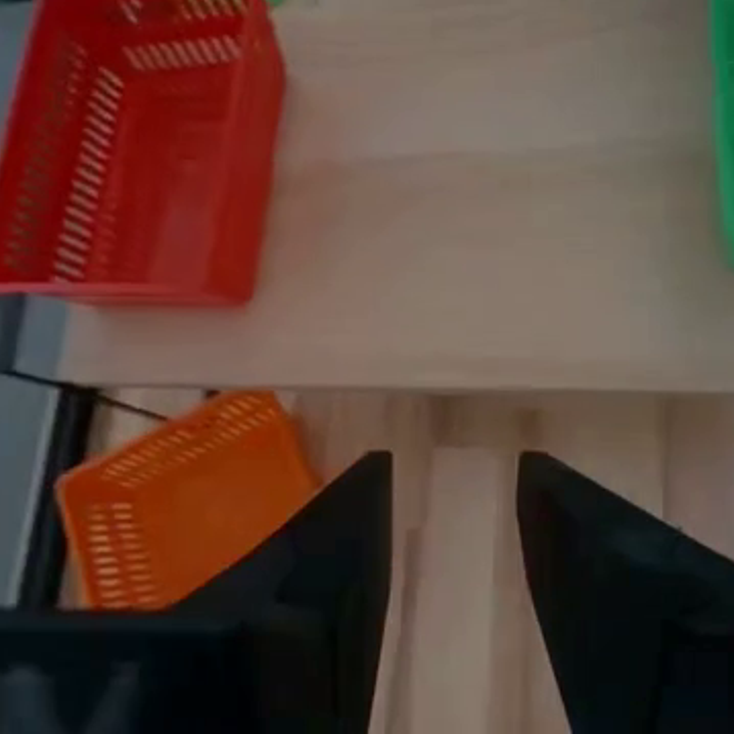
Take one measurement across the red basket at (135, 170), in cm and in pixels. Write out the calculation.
True size ≈ 11.0 cm
Edges: (7, 135), (271, 158)
Size in the image = √((271 - 7)² + (158 - 135)²) = 265 px
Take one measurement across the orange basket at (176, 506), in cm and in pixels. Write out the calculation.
True size ≈ 15.0 cm
Edges: (74, 562), (299, 446)
Size in the image = √((299 - 74)² + (562 - 446)²) = 253 px
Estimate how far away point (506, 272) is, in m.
0.275
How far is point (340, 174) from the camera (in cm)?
30.4
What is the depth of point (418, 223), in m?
0.290
